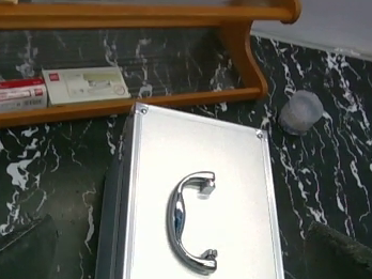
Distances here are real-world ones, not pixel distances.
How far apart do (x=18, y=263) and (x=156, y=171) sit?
284mm

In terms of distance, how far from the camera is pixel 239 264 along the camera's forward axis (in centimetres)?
37.7

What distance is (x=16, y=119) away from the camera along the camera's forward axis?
530mm

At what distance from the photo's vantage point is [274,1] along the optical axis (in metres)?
0.648

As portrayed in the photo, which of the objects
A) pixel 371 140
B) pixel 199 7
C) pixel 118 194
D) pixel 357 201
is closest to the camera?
pixel 118 194

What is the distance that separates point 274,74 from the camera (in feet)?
2.622

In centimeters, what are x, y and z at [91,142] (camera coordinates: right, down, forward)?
(-13.0, 0.5, 57.9)

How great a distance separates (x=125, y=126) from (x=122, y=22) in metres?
0.150

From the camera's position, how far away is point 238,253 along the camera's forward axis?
1.254 ft

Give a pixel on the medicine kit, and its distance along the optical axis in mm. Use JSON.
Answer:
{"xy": [202, 237], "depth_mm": 378}

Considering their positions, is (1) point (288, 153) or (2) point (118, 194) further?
(1) point (288, 153)

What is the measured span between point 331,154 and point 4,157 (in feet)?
1.736

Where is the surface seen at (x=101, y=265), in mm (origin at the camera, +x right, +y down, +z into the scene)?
(-90, 133, 433)

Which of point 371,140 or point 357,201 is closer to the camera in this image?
point 357,201

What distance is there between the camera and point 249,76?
2.416 feet

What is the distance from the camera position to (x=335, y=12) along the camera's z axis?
2.859 feet

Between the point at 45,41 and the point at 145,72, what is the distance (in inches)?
6.28

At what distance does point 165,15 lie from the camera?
0.532 meters
